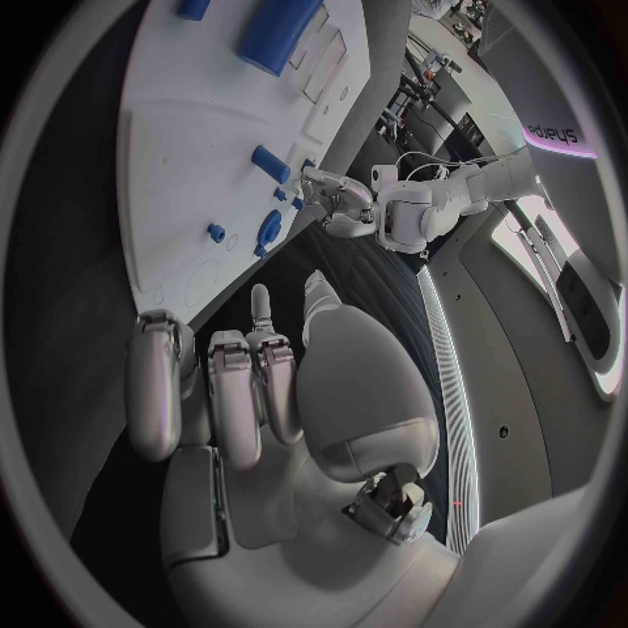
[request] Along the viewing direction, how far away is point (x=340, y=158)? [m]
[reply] Approximately 0.476 m
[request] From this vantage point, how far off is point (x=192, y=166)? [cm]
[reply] Approximately 8.7 cm
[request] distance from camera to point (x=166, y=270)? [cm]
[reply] Approximately 11.5 cm
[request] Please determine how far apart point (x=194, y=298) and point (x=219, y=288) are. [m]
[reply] Approximately 0.059 m
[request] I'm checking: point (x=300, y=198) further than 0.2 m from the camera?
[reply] Yes
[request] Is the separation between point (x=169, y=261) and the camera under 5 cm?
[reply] No
